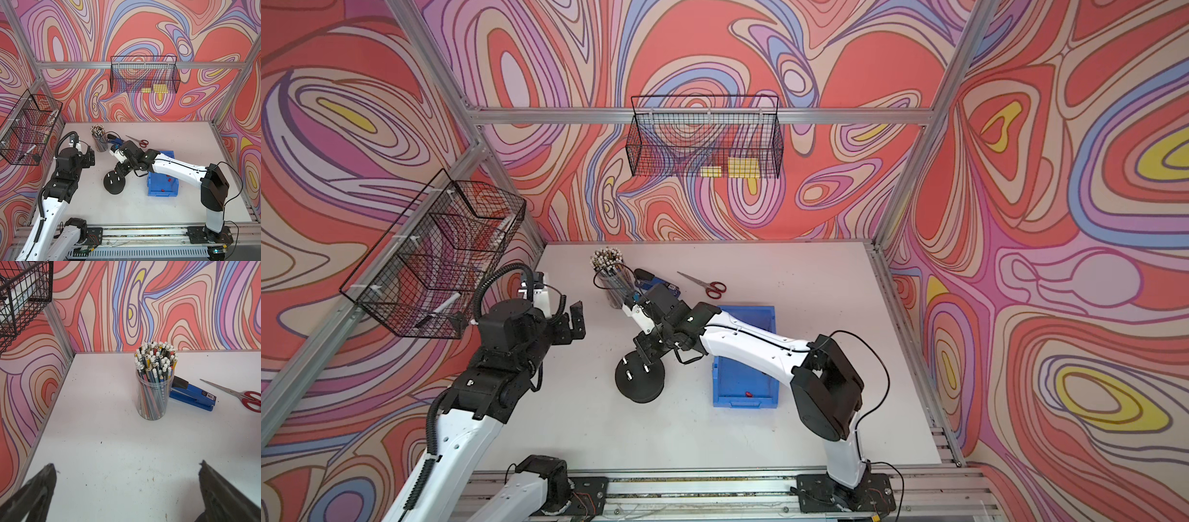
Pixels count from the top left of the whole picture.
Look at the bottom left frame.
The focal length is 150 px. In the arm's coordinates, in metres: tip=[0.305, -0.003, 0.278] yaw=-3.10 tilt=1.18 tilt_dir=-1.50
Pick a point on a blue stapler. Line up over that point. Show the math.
Blue stapler: pixel (193, 396)
Spot straight below the gripper: (132, 507)
Offset right in the picture: about 0.177 m
Offset up in the picture: about 0.228 m
Picture right, in the arm's axes = (cos(yaw), sin(yaw)) = (cos(-3.10), sin(-3.10)) = (-0.999, -0.042)
Picture up, in the arm's axes = (-sin(yaw), cos(yaw)) = (0.042, -0.999)
Move = offset right * picture right + offset up * picture up = 0.177 * (-0.999, -0.042) + 0.228 * (0.042, -0.999) = (-0.167, -0.235) m
Target = tip + move = (0.305, -0.003) + (-0.167, -0.235) = (0.138, -0.238) m
Distance to move = sqrt((-0.167)^2 + (-0.235)^2) = 0.288 m
Lined up before moving (within 0.02 m)? 0.288 >= 0.02, so no
